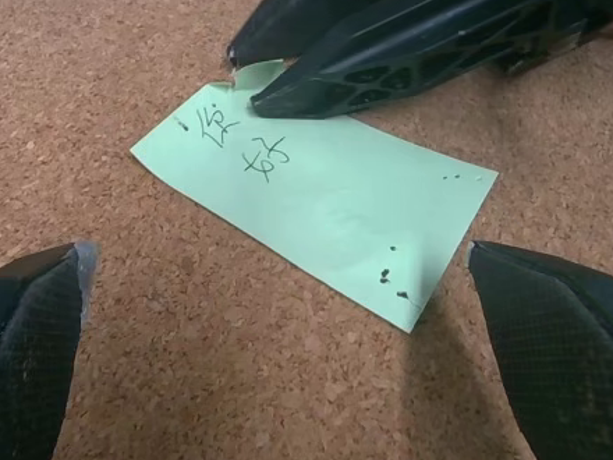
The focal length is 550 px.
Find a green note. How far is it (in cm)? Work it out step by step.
Pixel: (361, 207)
Endpoints: (185, 103), (452, 253)
Size in the image = √((452 − 185)² + (253 − 103)²) = 306 px
Actual size ≈ 7.6 cm
Distance from the camera = focal length × actual size ÷ size in the image = 550 × 7.6 ÷ 306 = 13.7 cm
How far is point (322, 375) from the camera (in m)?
0.104
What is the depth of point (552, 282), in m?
0.076
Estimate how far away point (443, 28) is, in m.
0.128
